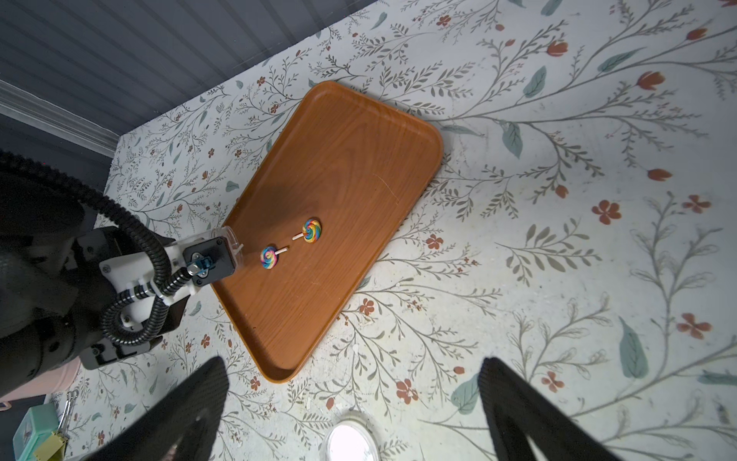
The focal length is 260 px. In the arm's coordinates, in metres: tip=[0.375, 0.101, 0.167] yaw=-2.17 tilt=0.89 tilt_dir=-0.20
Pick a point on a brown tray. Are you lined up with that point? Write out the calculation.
Brown tray: at (349, 167)
Spot straight below the gripper: (433, 346)
Offset right in the image ≈ -0.081 m
Offset up in the image ≈ 0.180 m
Image right, in the arm's axes = (cos(yaw), sin(yaw)) = (cos(-2.17), sin(-2.17)) = (-0.564, -0.826)
Image up, in the arm's axes = (-sin(yaw), cos(yaw)) = (0.826, -0.564)
Move = offset right · image right + offset up · image up = -0.081 · (-0.564, -0.826) + 0.180 · (0.826, -0.564) = (0.194, -0.035) m
Goal = tip + move = (0.375, 0.101) + (0.194, -0.035) = (0.569, 0.066) m
Length of the move = √(0.194² + (-0.035)²) = 0.197 m
Lined up (within 0.02 m)? 0.197 ≥ 0.02, so no
